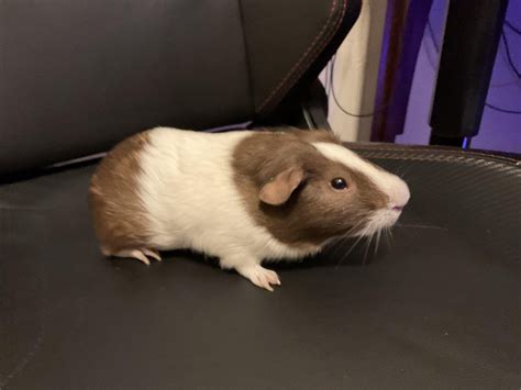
7.5 in of clearance, enough for the brown and white guinea pig at (239, 196)? Answer yes or no.
yes
Need the brown and white guinea pig at (239, 196)'s length. Give it in inches.
approximately 8.5 in
camera to the brown and white guinea pig at (239, 196) distance pls
Give it in inches.
approximately 20.4 in
